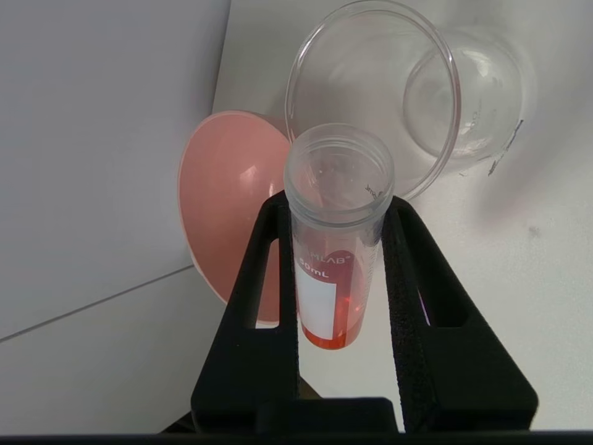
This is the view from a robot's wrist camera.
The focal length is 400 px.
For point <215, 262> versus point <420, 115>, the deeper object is point <215, 262>.
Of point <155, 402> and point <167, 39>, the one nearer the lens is point <167, 39>.
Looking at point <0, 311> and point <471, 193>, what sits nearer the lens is point <471, 193>.
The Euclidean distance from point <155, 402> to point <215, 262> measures 0.42 m.
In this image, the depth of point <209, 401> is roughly 0.07 m.
